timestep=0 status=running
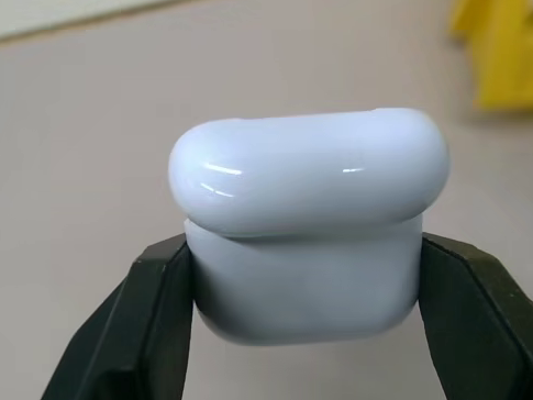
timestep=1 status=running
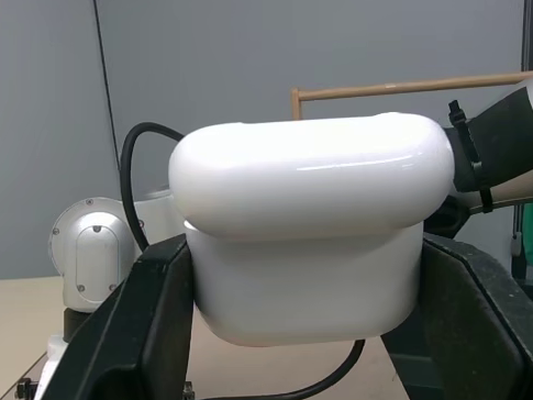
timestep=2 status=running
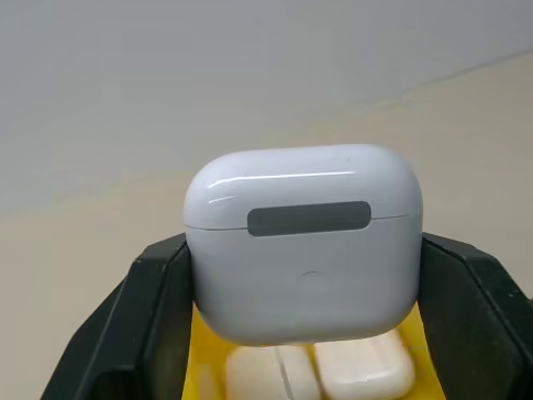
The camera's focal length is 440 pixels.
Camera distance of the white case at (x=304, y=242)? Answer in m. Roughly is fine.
0.09 metres
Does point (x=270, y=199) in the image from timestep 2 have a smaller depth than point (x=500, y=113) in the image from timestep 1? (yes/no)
Yes
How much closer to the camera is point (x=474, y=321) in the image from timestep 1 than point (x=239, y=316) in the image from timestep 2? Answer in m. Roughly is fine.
0.02 metres
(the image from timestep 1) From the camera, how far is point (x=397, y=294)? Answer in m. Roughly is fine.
0.09 metres
